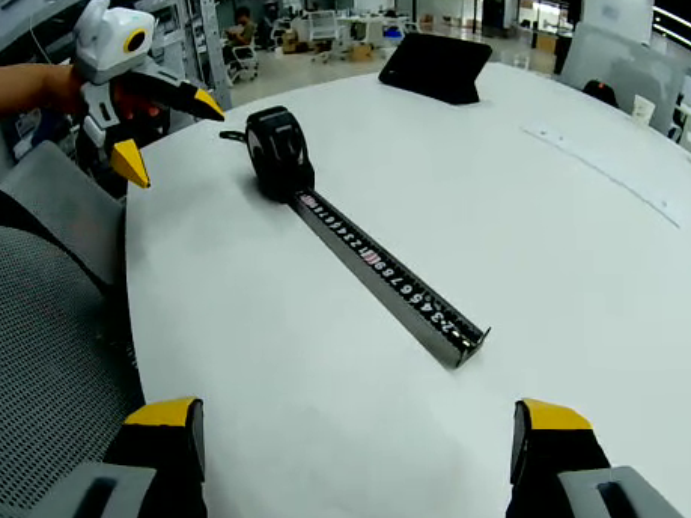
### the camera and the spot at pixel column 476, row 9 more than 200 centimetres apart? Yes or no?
yes

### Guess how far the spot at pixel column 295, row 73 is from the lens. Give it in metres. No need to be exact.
3.17 metres

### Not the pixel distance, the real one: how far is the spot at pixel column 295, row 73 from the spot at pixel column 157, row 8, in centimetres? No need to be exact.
221 centimetres

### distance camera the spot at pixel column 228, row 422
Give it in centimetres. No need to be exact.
17 centimetres

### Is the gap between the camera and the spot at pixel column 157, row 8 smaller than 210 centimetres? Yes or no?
yes

